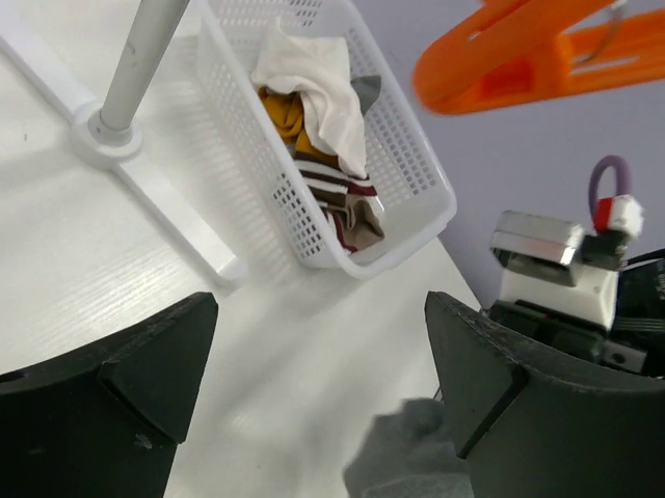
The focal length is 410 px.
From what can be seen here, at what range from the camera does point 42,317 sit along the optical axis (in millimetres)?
312

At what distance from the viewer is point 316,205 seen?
1.292 ft

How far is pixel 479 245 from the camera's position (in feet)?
2.400

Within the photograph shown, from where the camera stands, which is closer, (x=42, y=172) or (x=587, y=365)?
(x=587, y=365)

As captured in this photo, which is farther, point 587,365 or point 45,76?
point 45,76

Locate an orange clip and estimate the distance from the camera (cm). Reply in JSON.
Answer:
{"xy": [520, 62], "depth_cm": 8.5}

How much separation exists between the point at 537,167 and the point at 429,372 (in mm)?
353

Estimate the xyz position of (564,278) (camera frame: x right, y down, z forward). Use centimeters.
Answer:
(12.3, 1.3, 21.6)

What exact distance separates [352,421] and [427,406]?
24.5 centimetres

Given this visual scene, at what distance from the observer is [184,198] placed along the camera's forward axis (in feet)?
1.320

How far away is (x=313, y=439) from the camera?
16.95 inches

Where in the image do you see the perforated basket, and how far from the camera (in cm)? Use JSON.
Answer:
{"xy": [421, 171], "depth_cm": 58.2}

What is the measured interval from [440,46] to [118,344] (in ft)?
0.332

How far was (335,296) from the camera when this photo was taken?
1.682 feet

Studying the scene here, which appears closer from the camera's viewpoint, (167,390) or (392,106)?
(167,390)

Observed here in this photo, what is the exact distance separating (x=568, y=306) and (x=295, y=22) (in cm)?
48.7

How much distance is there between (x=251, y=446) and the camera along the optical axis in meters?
0.386

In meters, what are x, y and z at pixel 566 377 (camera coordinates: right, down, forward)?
(0.040, 0.021, 0.069)

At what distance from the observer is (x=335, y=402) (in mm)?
463
